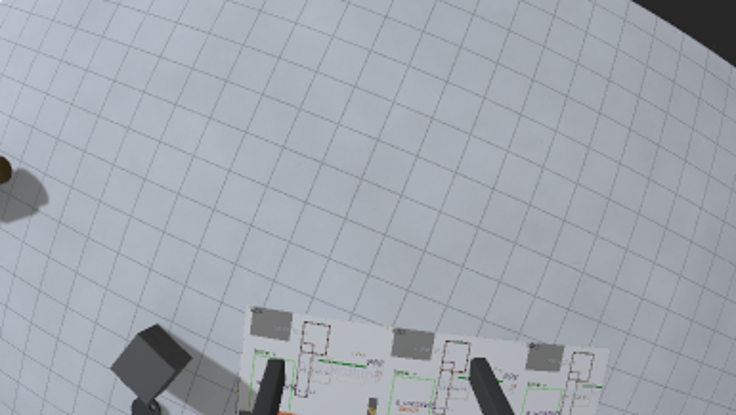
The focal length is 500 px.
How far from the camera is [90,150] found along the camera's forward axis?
0.850 ft

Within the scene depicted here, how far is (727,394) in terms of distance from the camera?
0.262 metres

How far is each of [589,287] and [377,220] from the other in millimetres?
127

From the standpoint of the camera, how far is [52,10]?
26.2 cm

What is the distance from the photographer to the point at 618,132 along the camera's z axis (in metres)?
0.266

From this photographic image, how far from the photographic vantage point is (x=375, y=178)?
10.31 inches

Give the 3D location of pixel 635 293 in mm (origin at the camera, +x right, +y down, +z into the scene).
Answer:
(159, 51, 263)

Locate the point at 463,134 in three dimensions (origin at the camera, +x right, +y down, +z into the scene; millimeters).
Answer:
(52, -39, 264)

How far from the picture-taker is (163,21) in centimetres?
26.3

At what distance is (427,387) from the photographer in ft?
0.847

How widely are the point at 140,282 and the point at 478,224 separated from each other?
190 mm

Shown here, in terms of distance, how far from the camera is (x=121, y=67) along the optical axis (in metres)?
0.261
